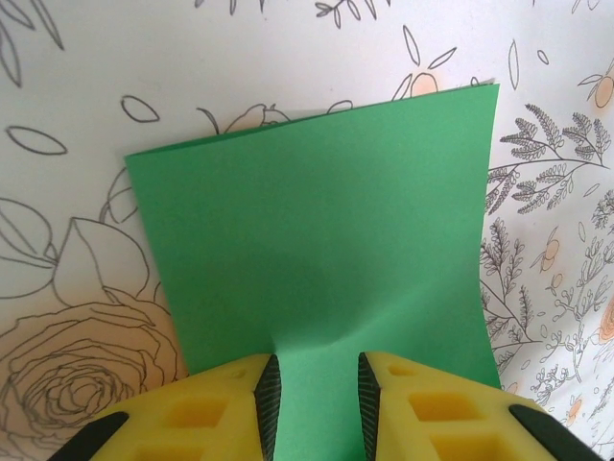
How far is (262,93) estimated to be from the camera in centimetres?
7.2

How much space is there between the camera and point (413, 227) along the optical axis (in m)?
0.103

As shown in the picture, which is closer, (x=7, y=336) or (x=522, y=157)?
(x=7, y=336)

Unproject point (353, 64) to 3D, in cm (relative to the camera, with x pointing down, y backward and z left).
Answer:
(-3.5, -7.9, -0.9)

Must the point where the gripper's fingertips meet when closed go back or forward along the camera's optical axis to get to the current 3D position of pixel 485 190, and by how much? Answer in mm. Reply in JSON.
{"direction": "forward", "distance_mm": 21}

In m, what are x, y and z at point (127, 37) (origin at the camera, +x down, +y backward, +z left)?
(-0.030, -0.058, 0.029)

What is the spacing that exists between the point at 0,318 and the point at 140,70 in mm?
47

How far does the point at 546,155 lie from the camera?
12.7 centimetres

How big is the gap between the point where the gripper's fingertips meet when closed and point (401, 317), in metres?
0.033

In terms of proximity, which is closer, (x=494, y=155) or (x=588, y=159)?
(x=494, y=155)

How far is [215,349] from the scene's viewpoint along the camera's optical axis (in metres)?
0.083

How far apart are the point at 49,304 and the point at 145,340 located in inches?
0.73

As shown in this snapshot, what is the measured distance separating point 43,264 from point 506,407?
82 mm

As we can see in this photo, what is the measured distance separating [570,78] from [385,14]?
80 mm

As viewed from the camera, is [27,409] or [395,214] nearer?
[27,409]

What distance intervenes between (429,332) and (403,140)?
0.066 m

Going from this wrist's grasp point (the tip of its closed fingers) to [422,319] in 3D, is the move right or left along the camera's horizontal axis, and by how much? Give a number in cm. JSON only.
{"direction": "right", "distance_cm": 3.4}

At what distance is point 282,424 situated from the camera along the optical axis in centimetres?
10.1

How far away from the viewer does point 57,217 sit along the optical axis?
6.1cm

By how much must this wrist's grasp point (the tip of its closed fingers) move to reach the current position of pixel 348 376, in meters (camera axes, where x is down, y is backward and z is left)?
(0.008, -0.015, -0.009)

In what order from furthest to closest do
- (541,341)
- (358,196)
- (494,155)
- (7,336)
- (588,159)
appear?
(541,341) → (588,159) → (494,155) → (358,196) → (7,336)

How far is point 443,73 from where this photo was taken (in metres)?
0.093

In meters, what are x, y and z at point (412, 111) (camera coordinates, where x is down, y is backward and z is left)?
(-0.029, -0.091, -0.025)

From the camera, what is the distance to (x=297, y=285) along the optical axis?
89 mm

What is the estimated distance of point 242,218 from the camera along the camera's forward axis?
7.6 centimetres

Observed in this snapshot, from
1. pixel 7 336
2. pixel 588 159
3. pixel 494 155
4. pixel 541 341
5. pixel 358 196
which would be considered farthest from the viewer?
pixel 541 341
